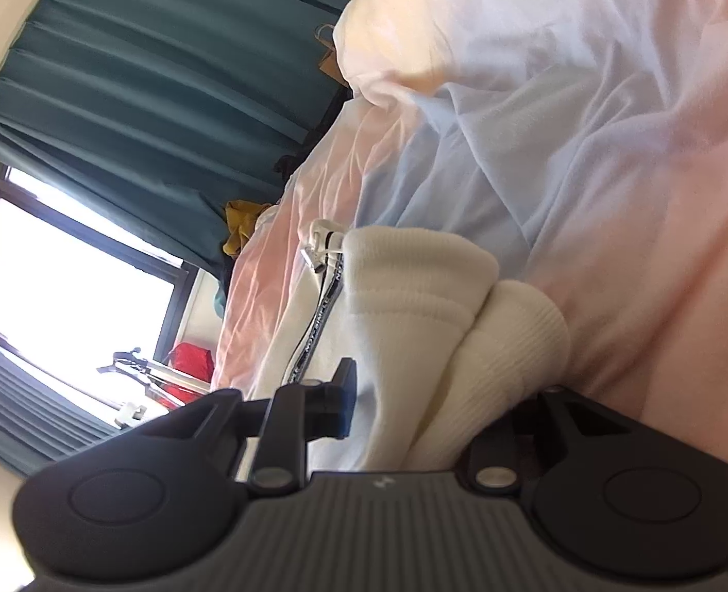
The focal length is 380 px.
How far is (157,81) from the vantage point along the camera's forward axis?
1312 millimetres

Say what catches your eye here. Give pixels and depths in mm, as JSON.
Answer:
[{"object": "ribbed cuffs", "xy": [462, 328], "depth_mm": 85}]

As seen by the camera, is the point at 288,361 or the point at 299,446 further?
the point at 288,361

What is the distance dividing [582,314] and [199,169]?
1.627m

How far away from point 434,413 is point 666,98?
121 millimetres

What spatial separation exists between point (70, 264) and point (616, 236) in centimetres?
215.6

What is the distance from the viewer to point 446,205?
0.668 feet

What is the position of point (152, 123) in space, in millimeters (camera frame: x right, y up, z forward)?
(-924, 723, 1348)

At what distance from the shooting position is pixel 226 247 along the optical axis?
1.274m

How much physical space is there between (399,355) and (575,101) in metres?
0.133

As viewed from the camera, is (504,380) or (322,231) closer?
(504,380)

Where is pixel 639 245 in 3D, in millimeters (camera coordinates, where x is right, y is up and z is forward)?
(75, 13, 84)

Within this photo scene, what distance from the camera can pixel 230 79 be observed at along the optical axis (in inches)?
55.30

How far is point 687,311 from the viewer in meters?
0.066

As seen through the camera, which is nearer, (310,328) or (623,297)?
(623,297)

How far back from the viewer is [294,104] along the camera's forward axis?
150.0 cm

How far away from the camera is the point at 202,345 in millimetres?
1641

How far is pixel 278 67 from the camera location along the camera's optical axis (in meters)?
1.447
